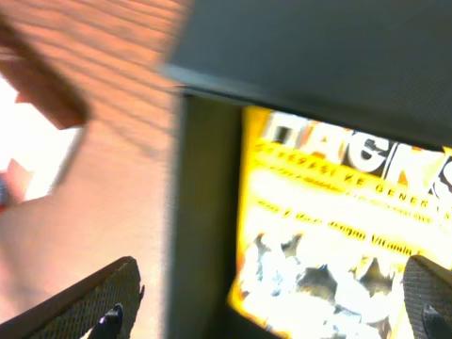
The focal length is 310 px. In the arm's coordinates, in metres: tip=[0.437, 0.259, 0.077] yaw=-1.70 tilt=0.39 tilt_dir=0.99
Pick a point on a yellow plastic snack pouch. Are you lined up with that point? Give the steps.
Yellow plastic snack pouch: pixel (359, 201)
Where the gripper would land: (306, 215)
Error right in the image ≈ 0.023 m
Error up in the image ≈ 0.011 m
Image right, in the arm's axes = (cos(yaw), sin(yaw)) = (cos(-1.70), sin(-1.70)) = (-0.129, -0.992)
Image up, in the arm's axes = (-sin(yaw), cos(yaw)) = (0.992, -0.129)
Move = error right · image right + error up · image up = 0.023 · (-0.129, -0.992) + 0.011 · (0.992, -0.129) = (0.008, -0.024) m
Target = tip + move = (0.437, 0.259) + (0.008, -0.024) = (0.445, 0.235) m
Length of the move = √(0.008² + (-0.024)²) = 0.025 m
Lined up (within 0.02 m)? 0.025 ≥ 0.02, so no
